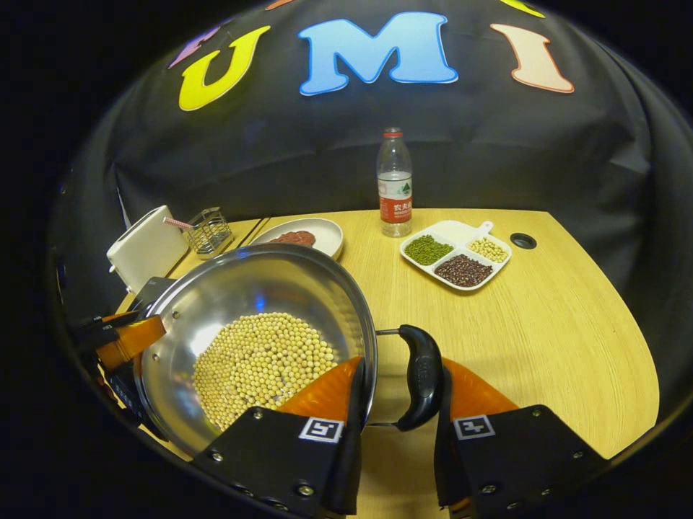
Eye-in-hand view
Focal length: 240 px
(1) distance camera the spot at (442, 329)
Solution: 9.7in
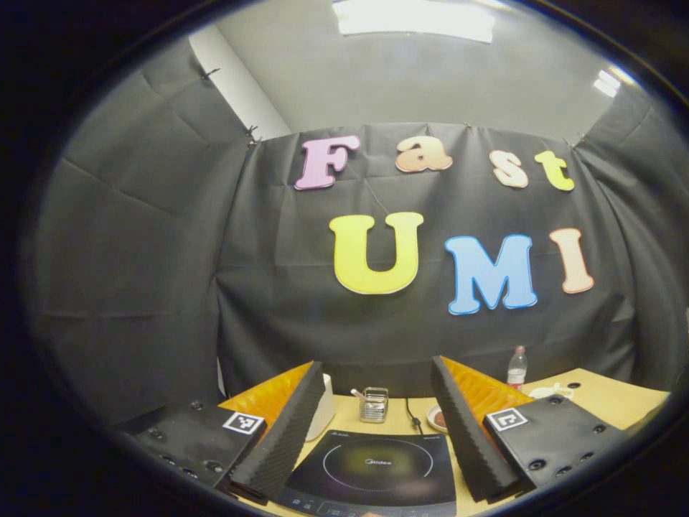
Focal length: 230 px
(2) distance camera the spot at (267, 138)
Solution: 50.1in
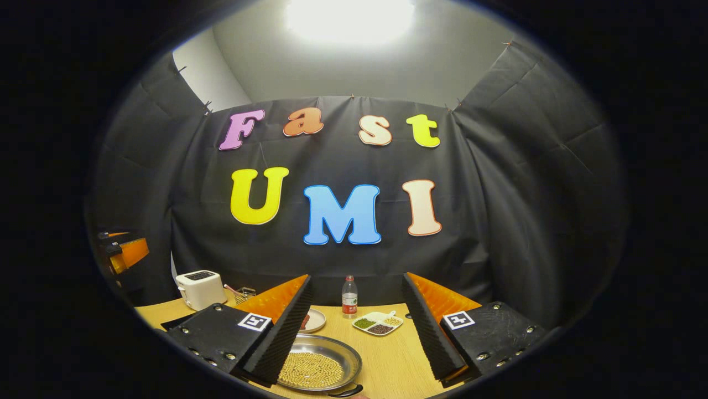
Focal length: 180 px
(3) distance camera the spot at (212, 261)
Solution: 26.8in
